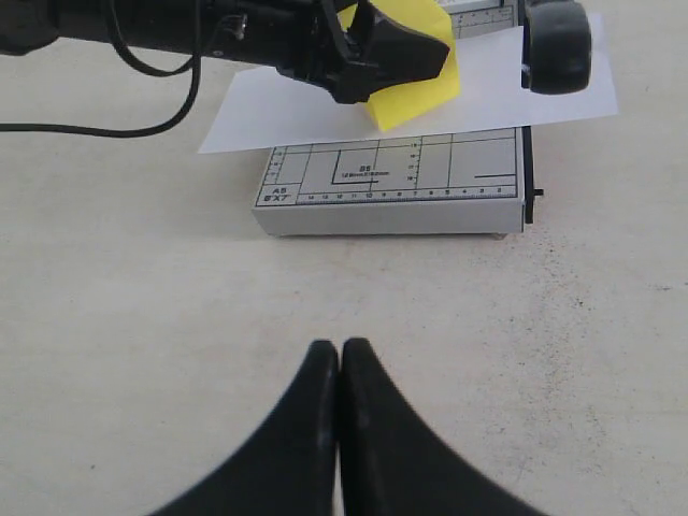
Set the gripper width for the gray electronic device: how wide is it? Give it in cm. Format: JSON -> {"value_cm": 6.7}
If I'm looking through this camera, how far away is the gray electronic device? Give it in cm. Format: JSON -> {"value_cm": 32.5}
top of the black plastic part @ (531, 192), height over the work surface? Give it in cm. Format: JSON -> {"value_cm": 3.7}
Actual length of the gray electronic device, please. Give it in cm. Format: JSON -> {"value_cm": 18.1}
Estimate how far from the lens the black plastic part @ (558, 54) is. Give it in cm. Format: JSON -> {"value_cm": 17.0}
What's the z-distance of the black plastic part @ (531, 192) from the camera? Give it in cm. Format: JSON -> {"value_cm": 31.8}
